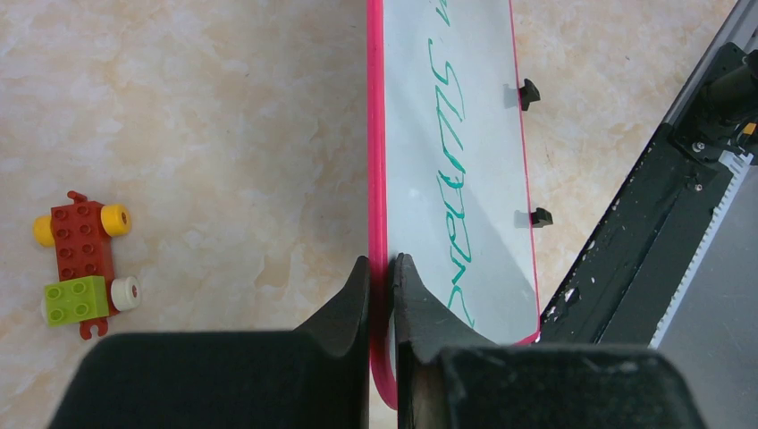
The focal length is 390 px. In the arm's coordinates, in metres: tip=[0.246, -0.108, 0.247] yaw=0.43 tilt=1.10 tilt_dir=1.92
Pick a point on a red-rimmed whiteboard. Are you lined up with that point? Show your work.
Red-rimmed whiteboard: pixel (449, 187)
Where the gripper would land if it went straight down: (345, 288)
Offset right in the picture ≈ 0.042 m
Offset up in the picture ≈ 0.046 m
Picture right, in the arm's axes = (cos(yaw), sin(yaw)) = (cos(0.43), sin(0.43)) = (0.909, 0.417)
Picture up, in the arm's axes = (-sin(yaw), cos(yaw)) = (-0.417, 0.909)
Move = offset right × picture right + offset up × picture up = 0.042 × (0.909, 0.417) + 0.046 × (-0.417, 0.909) = (0.019, 0.059) m
New position = tip + move = (0.246, -0.108) + (0.019, 0.059) = (0.265, -0.049) m
Distance to move = √(0.019² + 0.059²) = 0.062 m
Lined up (within 0.02 m)? 0.062 ≥ 0.02, so no
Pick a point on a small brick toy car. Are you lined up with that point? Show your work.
Small brick toy car: pixel (90, 295)
Where the gripper would land if it went straight down: (345, 288)
Offset right in the picture ≈ -0.194 m
Offset up in the picture ≈ -0.011 m
Picture right, in the arm's axes = (cos(yaw), sin(yaw)) = (cos(0.43), sin(0.43)) = (0.909, 0.417)
Picture up, in the arm's axes = (-sin(yaw), cos(yaw)) = (-0.417, 0.909)
Move = offset right × picture right + offset up × picture up = -0.194 × (0.909, 0.417) + (-0.011) × (-0.417, 0.909) = (-0.172, -0.091) m
New position = tip + move = (0.246, -0.108) + (-0.172, -0.091) = (0.074, -0.199) m
Distance to move = √((-0.172)² + (-0.091)²) = 0.195 m
Lined up (within 0.02 m)? 0.195 ≥ 0.02, so no
